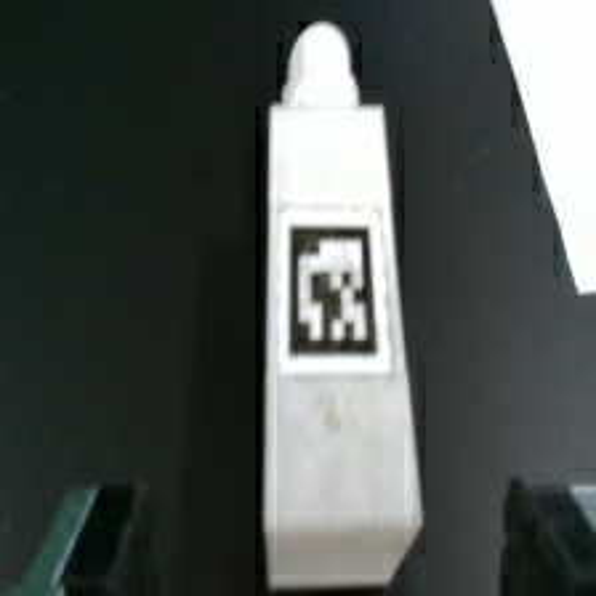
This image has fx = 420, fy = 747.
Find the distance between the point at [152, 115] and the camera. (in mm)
Approx. 148 mm
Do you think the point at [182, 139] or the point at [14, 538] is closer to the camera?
The point at [14, 538]
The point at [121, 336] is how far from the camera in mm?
Approx. 121 mm
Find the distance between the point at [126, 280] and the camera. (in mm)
Approx. 127 mm
